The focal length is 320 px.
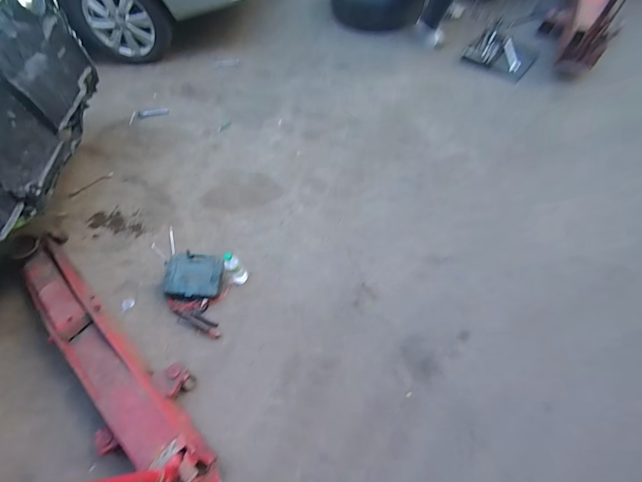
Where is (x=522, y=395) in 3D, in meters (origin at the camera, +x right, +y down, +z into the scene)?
(0.708, 0.543, 1.121)

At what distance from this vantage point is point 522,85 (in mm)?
1841

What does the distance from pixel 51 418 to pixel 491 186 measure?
1.995m

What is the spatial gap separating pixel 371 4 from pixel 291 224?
5.232 feet

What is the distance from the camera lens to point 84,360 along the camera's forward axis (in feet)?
3.567

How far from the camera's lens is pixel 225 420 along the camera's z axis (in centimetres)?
110.9

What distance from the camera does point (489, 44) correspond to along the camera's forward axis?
1928mm

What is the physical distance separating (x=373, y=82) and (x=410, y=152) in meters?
0.582

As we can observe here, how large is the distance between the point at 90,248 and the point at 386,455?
1497 mm

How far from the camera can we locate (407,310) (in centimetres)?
128.2

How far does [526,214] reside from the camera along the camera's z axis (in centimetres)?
142.0

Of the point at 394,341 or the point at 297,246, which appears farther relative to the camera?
the point at 297,246

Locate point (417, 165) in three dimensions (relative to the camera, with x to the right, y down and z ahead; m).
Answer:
(0.488, -0.381, 1.617)

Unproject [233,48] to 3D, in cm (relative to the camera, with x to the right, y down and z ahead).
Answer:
(-57.5, -126.1, 208.7)

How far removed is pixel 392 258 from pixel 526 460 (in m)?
0.809

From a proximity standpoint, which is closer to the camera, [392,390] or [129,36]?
[392,390]

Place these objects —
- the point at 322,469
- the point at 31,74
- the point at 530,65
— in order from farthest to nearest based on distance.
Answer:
the point at 530,65 → the point at 31,74 → the point at 322,469

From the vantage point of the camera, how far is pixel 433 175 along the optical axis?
1.579 m

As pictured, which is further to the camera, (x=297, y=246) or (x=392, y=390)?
(x=297, y=246)

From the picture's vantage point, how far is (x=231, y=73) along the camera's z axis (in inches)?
78.62

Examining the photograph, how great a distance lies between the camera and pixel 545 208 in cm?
145.4

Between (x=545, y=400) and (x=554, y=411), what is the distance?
0.038m

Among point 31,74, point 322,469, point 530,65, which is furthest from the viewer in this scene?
point 530,65
